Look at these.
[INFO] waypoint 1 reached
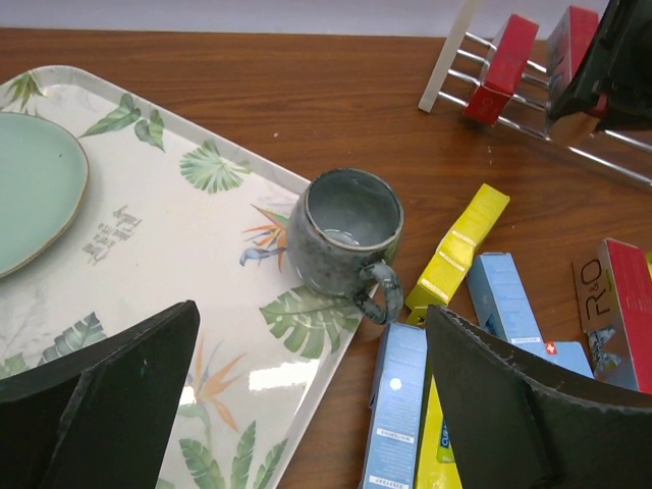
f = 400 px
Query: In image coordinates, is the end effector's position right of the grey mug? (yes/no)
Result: No.
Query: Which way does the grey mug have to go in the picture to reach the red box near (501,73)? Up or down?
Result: Up.
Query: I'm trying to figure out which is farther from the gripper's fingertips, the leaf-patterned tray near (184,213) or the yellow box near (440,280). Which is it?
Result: The leaf-patterned tray.
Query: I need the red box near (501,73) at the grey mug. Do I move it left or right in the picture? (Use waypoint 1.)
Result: Left.
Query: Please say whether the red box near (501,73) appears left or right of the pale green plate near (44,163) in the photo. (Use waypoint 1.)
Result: Right.
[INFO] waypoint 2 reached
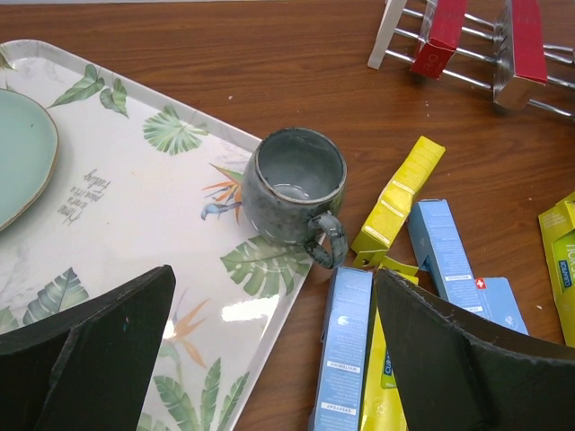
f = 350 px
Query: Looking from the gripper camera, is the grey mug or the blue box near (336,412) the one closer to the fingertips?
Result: The blue box.
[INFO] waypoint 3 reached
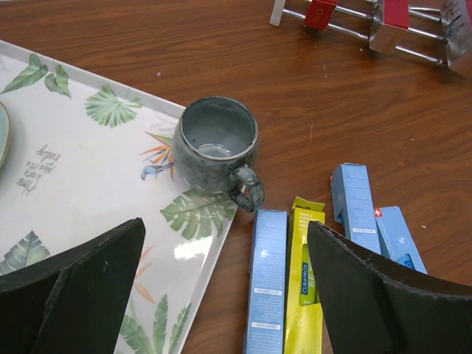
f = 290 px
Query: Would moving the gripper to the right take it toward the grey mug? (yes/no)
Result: No.
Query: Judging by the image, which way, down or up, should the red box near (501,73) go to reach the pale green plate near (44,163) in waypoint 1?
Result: Down.
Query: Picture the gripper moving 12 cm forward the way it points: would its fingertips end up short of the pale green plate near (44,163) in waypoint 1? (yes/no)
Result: Yes.
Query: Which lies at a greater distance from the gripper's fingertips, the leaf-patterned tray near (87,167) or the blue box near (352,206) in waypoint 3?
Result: The leaf-patterned tray.
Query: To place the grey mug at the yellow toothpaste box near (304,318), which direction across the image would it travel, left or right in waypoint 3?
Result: Right.
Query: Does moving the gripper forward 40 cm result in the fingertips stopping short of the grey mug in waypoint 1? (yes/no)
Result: No.
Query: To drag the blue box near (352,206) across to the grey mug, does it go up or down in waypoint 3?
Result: Up.
